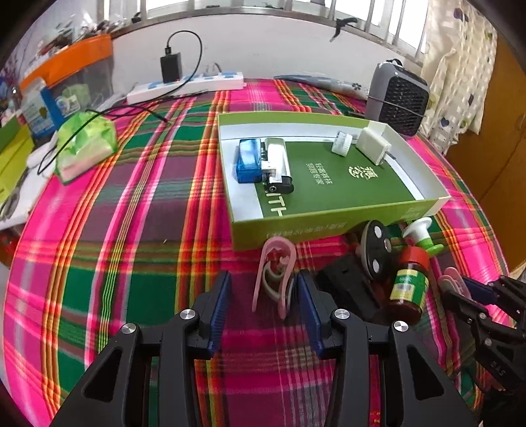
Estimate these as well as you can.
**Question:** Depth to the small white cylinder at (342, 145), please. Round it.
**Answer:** 20 cm.

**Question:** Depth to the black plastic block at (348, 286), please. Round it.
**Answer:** 11 cm.

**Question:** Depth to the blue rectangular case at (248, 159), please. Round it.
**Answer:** 17 cm.

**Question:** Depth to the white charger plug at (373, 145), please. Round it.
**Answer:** 21 cm.

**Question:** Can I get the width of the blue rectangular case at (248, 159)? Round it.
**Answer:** It measures about 2 cm.

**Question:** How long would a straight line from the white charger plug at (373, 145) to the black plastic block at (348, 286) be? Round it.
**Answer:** My estimate is 18 cm.

